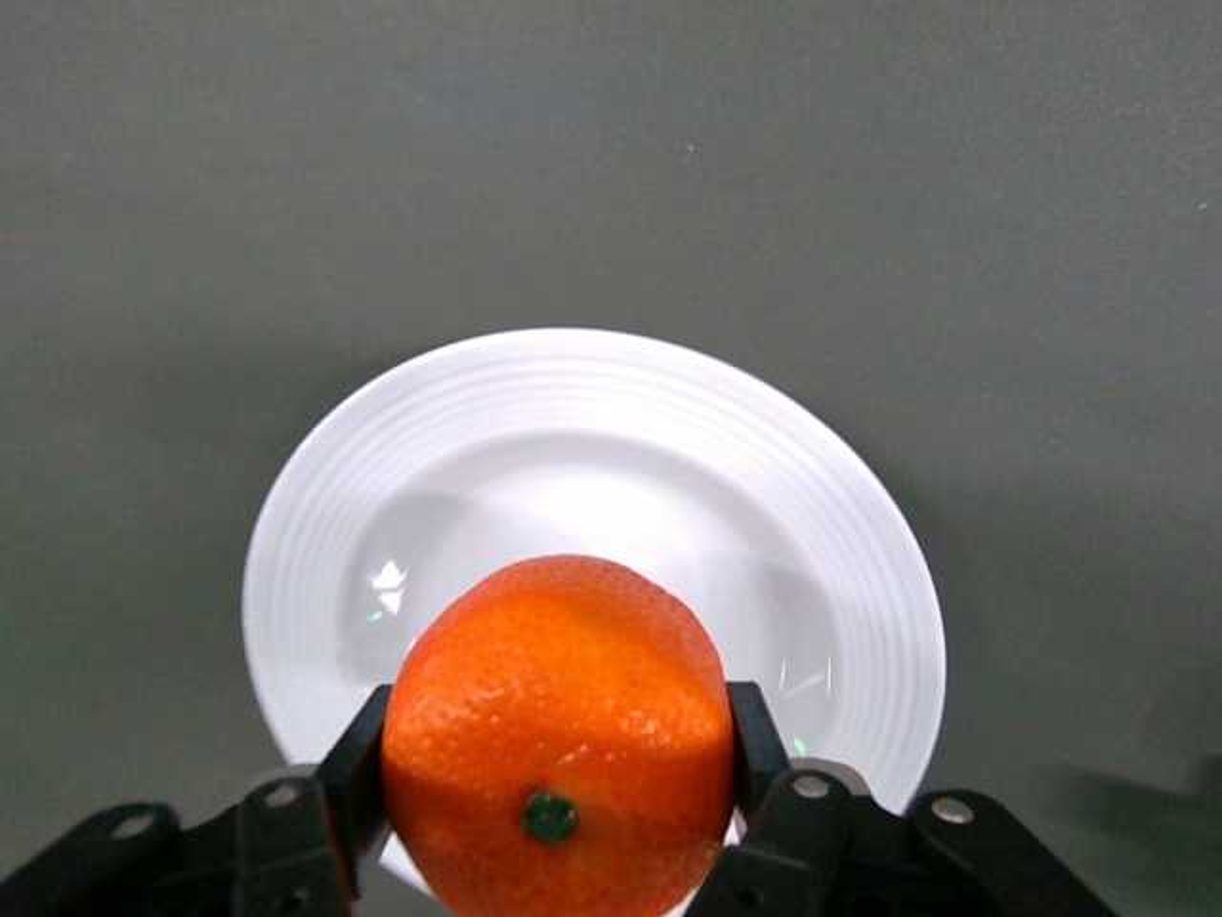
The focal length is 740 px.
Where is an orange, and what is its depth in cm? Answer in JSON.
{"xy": [558, 740], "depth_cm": 12.0}
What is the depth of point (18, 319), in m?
0.254
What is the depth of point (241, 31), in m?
0.215
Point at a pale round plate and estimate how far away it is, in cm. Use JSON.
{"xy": [499, 449], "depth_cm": 22.9}
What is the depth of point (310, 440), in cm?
22.3
